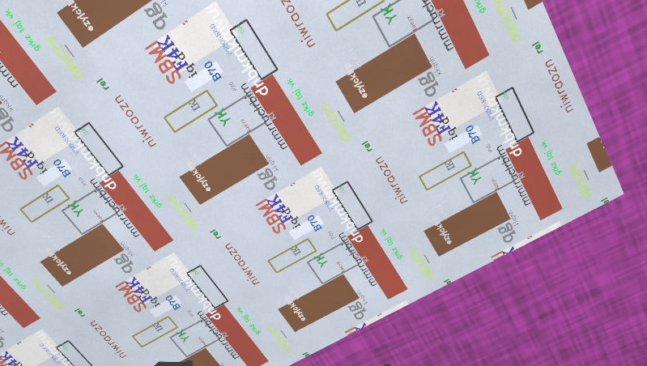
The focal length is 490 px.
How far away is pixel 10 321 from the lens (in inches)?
8.73

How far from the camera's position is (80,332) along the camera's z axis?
22.4 centimetres

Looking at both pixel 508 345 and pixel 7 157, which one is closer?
pixel 7 157

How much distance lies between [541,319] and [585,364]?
36 millimetres

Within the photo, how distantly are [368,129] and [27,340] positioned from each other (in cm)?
18.3

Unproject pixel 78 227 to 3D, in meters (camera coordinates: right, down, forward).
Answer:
(-0.103, 0.019, 0.207)

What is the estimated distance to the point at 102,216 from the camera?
0.205 meters

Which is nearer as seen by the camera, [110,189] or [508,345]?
[110,189]

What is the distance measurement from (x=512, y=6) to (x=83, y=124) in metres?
0.170

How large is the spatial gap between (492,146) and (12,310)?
0.221 m

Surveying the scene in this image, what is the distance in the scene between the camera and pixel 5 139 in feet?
0.635

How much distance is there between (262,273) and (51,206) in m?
0.092

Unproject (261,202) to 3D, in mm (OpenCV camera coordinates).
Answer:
(-26, 8, 205)

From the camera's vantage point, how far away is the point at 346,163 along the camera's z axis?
200 millimetres

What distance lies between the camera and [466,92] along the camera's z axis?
19.1 cm

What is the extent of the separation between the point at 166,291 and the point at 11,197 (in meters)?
0.074

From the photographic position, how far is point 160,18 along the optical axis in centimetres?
18.0

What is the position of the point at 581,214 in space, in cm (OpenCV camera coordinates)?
(11.0, 1.4, 21.0)

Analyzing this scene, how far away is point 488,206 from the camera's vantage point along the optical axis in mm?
208

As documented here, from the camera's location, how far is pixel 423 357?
0.234 metres
